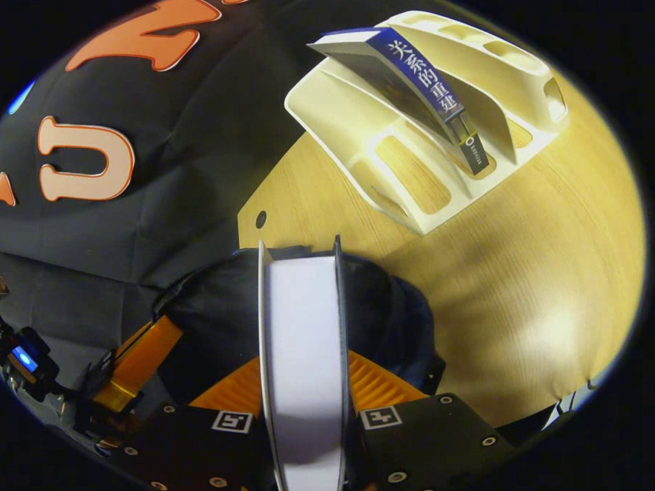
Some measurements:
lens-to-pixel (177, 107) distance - 312 mm
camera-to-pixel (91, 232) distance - 408 mm
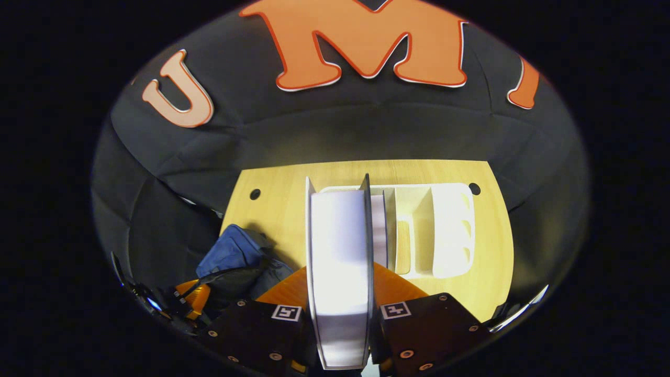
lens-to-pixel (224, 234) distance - 428 mm
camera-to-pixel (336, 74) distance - 203 mm
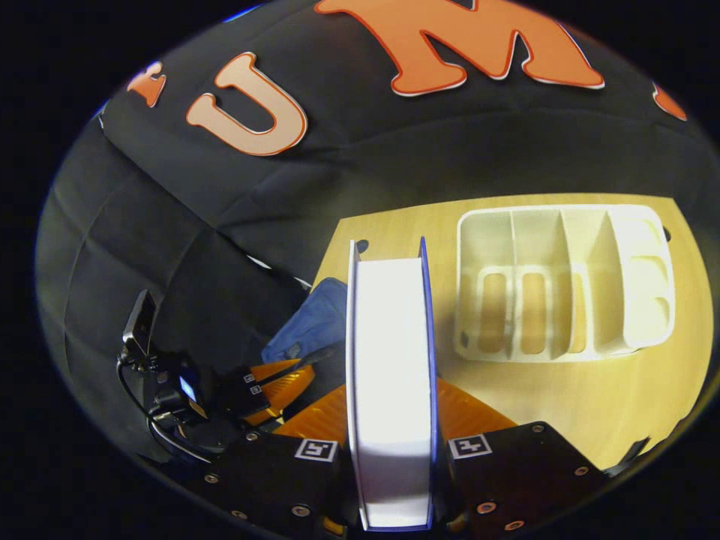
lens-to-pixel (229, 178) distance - 563 mm
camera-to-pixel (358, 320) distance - 106 mm
